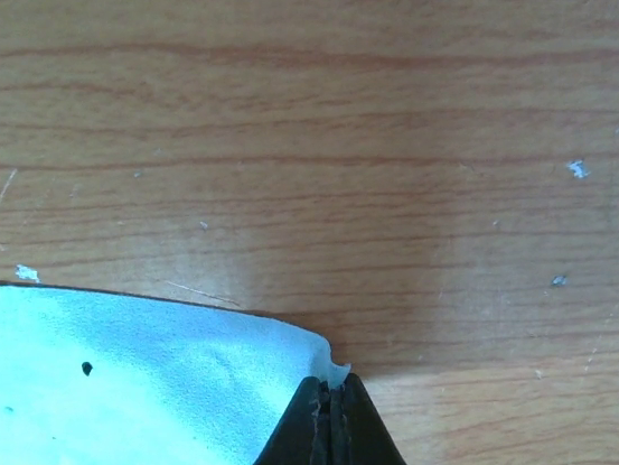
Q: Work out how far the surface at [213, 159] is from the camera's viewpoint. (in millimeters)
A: 86 millimeters
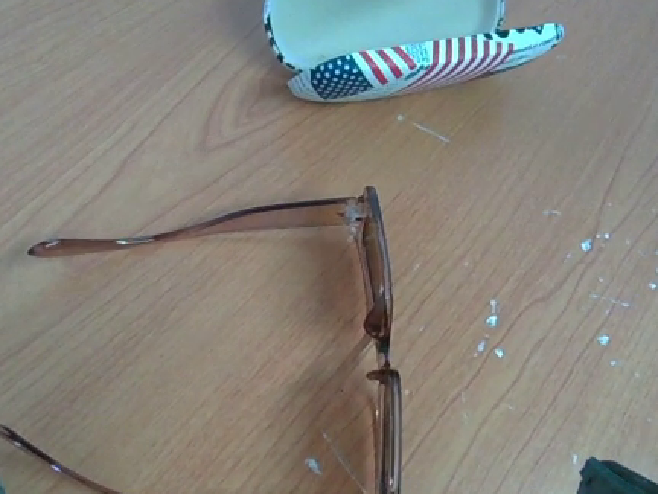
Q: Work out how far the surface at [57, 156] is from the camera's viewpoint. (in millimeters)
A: 283 millimeters
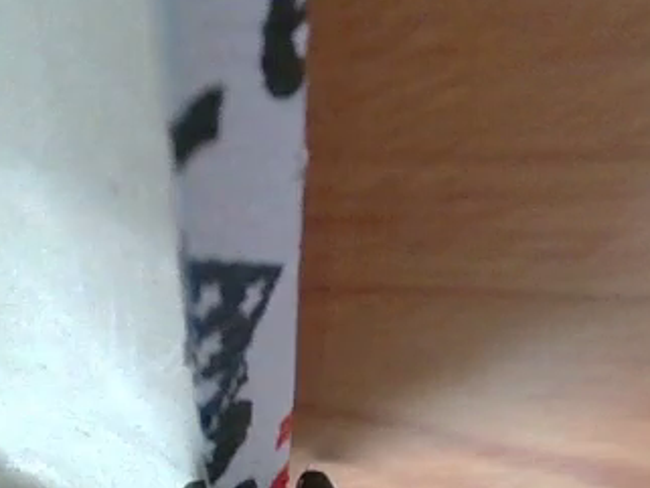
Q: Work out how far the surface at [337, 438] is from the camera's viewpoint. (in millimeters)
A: 99 millimeters
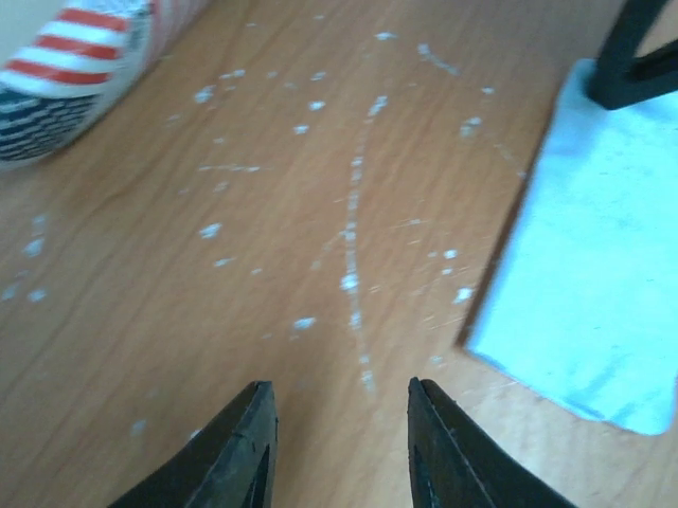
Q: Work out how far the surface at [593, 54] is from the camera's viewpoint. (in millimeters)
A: 180 millimeters
